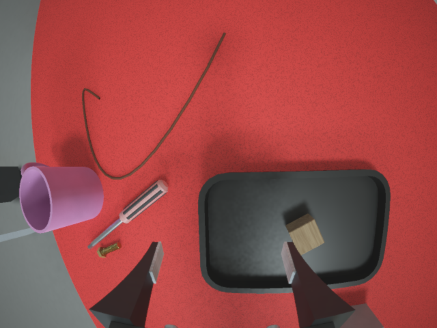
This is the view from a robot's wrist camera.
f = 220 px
**Question:** Find the distance between the screwdriver at pixel (x=135, y=208) and the camera. Measure in cm. Return JSON.
**Answer:** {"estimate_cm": 21.2}

**Question:** Identify whichever of the mug at pixel (x=66, y=195) and the bolt at pixel (x=108, y=249) lies farther from the camera. Return JSON.
**Answer:** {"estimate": "bolt"}

**Question:** Check whether the distance from the camera to the cube at pixel (x=304, y=234) exceeds 30 cm. Return JSON.
**Answer:** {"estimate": false}

